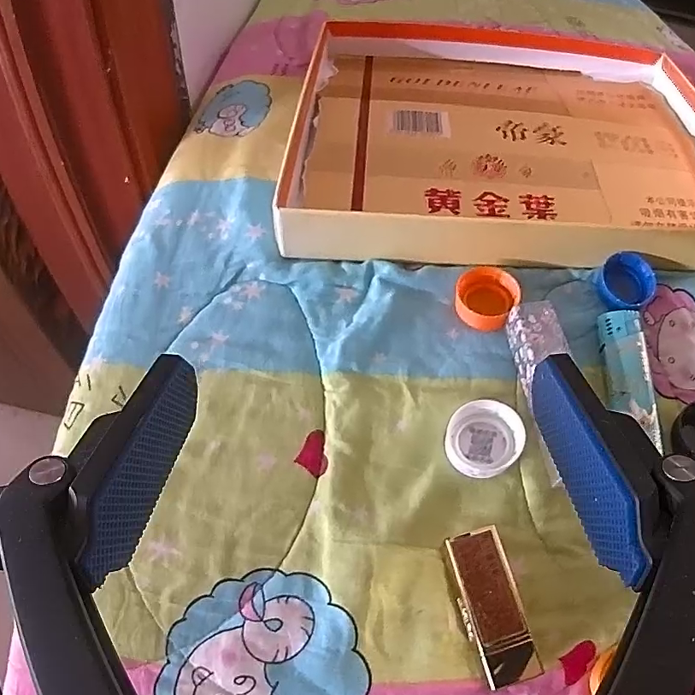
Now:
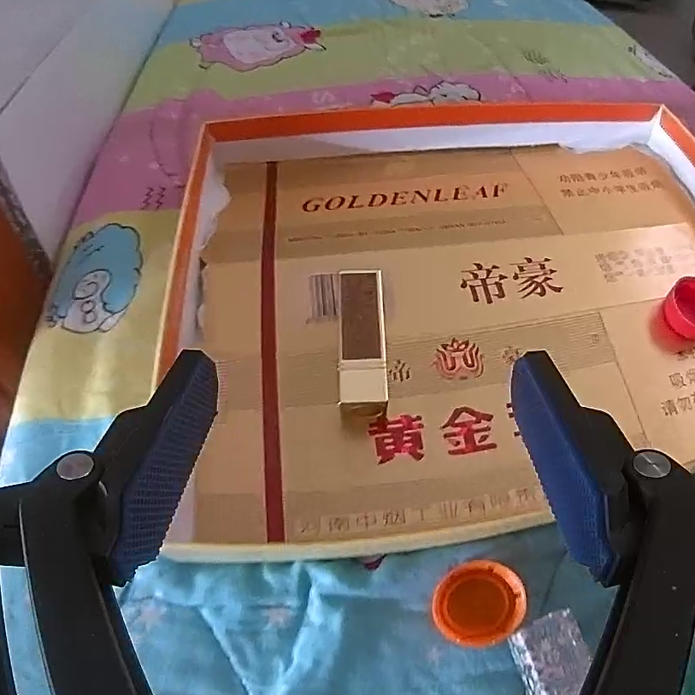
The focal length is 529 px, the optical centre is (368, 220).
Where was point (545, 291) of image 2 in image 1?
[554, 142]
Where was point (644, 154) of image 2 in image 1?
[646, 88]
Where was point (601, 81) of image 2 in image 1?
[626, 43]
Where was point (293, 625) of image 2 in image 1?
[357, 301]
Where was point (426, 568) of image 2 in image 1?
[454, 275]
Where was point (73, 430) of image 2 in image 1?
[212, 187]
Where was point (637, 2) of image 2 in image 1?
out of view
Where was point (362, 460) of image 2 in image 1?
[417, 207]
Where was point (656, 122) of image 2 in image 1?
[659, 66]
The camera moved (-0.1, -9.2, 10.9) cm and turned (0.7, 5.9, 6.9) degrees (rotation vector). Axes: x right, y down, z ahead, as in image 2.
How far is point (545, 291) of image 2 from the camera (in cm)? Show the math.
Match in image 1: (554, 142)
Lens distortion: too large to triangulate
Depth ≈ 23.5 cm
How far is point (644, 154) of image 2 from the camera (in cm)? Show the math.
Match in image 1: (646, 88)
Lens distortion: too large to triangulate
Depth ≈ 31.9 cm
